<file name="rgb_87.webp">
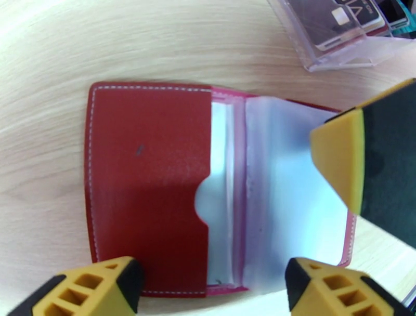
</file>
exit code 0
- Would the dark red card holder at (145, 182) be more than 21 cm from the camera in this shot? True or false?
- false
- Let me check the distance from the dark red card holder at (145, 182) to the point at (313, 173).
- 8.1 cm
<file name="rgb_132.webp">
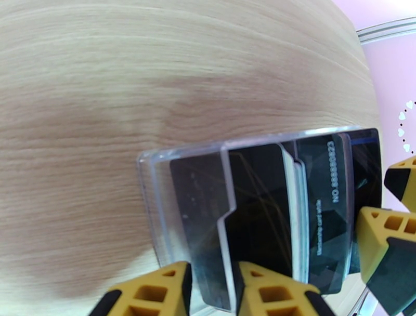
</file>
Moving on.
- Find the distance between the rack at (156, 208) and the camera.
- 10.4 cm
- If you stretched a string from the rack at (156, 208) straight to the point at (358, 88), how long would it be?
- 38.4 cm
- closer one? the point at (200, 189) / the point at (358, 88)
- the point at (200, 189)
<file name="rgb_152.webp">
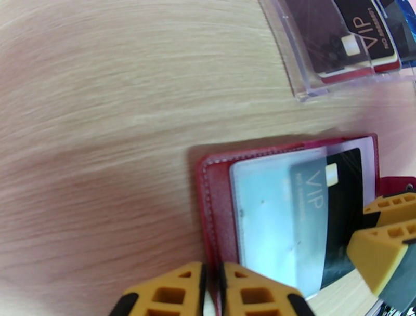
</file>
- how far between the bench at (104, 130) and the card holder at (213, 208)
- 5.5 cm
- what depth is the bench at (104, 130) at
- 7.7 cm
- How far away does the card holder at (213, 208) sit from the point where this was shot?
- 9.1 cm
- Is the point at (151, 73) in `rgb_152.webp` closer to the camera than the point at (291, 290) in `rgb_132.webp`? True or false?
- false
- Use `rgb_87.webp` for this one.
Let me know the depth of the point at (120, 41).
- 9.8 cm
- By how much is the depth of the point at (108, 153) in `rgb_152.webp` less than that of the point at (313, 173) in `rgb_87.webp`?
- 2.3 cm
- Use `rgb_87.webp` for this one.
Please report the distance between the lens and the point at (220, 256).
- 10.1 cm
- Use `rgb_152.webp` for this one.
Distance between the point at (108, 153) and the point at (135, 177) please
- 1.5 cm
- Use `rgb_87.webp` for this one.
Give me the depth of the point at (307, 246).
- 10.1 cm
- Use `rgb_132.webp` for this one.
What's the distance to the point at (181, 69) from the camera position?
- 11.5 cm
